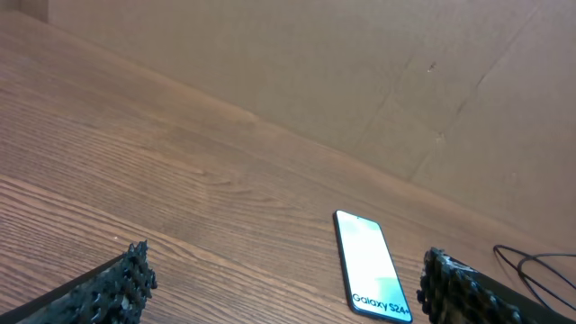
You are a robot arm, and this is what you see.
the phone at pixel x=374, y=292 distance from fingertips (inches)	10.9
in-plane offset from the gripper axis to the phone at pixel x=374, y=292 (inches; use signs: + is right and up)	[3.8, -8.0]
